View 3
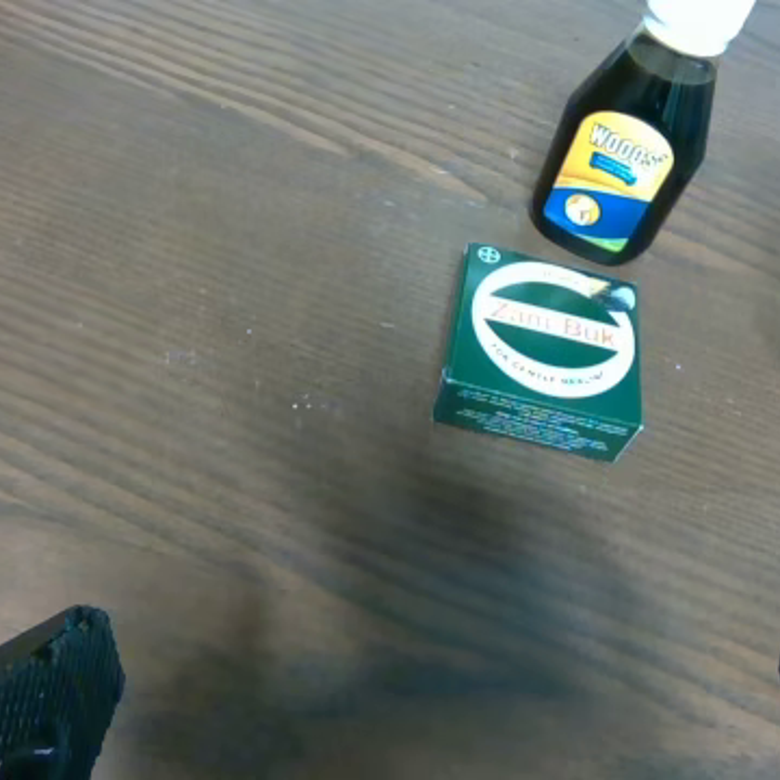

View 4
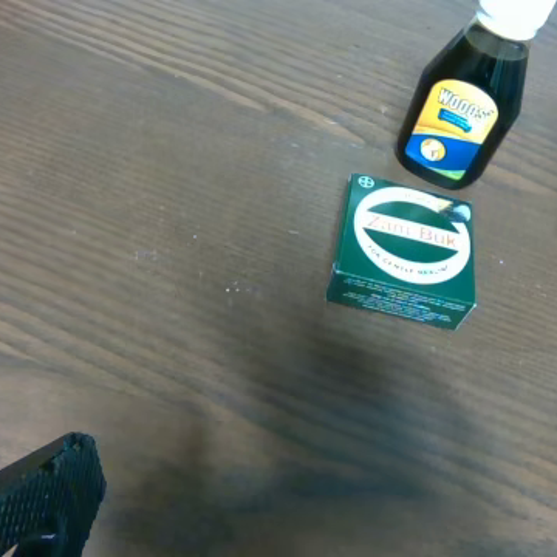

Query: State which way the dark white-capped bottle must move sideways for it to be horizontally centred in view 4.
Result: Left
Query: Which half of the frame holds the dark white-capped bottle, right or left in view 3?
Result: Right
